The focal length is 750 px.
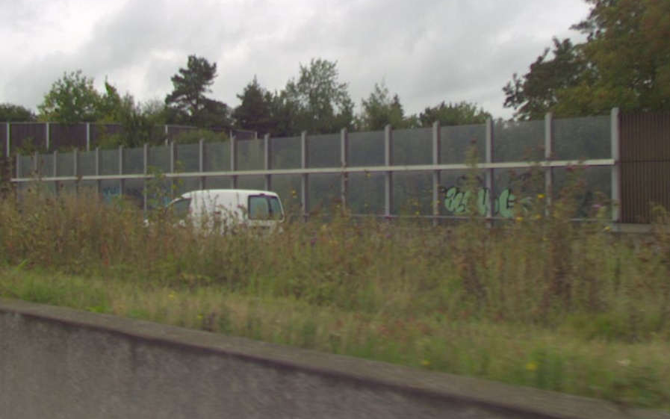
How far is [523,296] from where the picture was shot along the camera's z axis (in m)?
4.42

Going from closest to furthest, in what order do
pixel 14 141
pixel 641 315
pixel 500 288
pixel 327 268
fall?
pixel 641 315
pixel 500 288
pixel 327 268
pixel 14 141

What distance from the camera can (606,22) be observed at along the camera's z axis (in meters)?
35.1

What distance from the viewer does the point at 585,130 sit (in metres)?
32.8

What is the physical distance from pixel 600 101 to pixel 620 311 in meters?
28.9

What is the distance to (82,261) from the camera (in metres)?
6.30

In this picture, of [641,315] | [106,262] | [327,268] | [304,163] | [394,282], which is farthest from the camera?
[304,163]

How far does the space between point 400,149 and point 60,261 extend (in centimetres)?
2178

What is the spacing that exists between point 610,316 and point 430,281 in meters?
1.17

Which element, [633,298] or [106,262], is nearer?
[633,298]

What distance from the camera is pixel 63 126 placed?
72.7 meters

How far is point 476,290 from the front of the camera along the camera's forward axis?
184 inches

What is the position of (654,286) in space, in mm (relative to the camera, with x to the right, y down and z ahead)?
(1573, 368, 3859)

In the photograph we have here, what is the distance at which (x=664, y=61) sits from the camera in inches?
1177

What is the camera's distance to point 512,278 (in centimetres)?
450

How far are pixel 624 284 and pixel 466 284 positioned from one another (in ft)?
2.79

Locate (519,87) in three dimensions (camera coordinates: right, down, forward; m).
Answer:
(10.33, -6.77, 43.09)

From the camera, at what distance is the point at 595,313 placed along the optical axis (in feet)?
12.6

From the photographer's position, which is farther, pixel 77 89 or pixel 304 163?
pixel 77 89

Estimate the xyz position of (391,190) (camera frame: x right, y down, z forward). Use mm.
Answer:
(2014, -711, 27910)

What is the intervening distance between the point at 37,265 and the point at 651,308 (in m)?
5.35

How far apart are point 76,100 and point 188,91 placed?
11.7m

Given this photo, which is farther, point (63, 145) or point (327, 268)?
point (63, 145)
